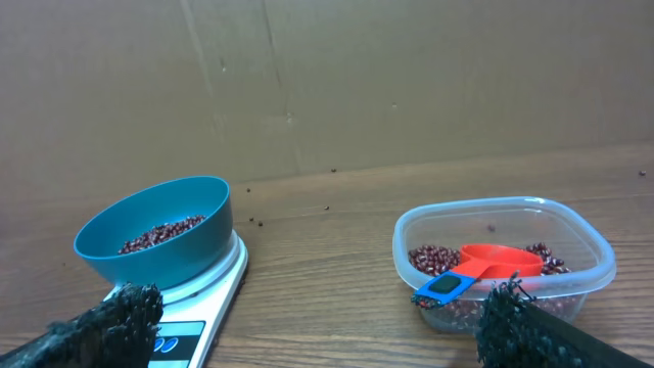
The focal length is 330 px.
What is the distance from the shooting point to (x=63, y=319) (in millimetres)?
393

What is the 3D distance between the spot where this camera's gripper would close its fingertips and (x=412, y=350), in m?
0.223

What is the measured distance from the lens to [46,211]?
2.397 ft

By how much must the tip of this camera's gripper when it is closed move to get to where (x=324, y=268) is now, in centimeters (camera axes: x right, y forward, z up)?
(0.1, 29.7, -6.7)

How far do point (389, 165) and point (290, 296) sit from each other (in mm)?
343

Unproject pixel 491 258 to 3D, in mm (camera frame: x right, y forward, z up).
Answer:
(147, 290, -66)

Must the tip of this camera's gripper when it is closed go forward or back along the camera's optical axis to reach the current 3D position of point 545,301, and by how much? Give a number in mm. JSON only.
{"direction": "forward", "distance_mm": 146}

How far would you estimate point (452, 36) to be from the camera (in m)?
0.515

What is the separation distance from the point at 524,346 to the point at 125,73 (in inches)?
28.81

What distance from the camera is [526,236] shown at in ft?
1.058

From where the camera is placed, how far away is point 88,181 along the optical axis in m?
0.744

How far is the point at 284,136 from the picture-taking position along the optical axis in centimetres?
62.9

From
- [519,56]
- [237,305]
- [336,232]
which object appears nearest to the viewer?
[237,305]

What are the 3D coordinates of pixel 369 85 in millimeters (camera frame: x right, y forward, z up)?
(78, 567, 166)

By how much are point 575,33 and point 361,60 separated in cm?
32.0

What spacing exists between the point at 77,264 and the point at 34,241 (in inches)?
7.13

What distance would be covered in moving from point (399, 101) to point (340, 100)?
0.330 feet

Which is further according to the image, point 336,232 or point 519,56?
point 519,56

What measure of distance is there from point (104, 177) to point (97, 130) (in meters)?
0.110

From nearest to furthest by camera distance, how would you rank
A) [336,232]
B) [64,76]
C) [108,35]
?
[336,232], [108,35], [64,76]

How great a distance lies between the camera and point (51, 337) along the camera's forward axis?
0.062 m

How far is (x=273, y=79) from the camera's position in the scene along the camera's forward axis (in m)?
0.586

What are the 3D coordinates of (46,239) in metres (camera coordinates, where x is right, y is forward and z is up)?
(-0.509, 0.601, -0.105)

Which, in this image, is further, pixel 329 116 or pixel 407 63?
pixel 329 116

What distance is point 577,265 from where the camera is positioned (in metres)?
0.273

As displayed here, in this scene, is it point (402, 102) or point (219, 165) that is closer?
point (402, 102)

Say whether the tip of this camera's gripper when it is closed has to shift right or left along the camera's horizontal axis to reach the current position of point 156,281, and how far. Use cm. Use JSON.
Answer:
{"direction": "left", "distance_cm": 16.5}
